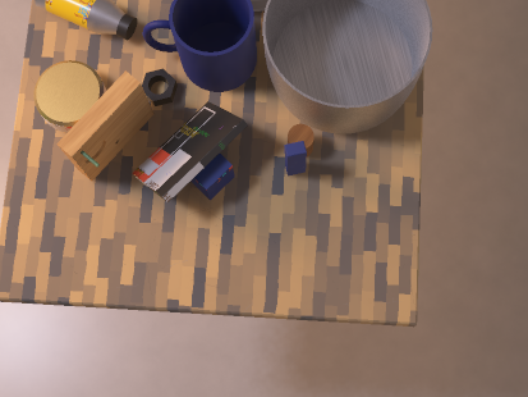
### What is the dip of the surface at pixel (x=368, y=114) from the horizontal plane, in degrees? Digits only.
89

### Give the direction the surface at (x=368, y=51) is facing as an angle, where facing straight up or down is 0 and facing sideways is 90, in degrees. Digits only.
0

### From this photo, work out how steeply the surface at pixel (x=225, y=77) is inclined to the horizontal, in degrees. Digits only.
90

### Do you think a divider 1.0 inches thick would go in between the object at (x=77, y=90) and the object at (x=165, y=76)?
yep

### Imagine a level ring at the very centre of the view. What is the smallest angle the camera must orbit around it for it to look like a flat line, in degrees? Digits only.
76

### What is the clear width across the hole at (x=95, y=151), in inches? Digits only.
1.3

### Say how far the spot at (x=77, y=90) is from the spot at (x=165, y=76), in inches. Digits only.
4.3

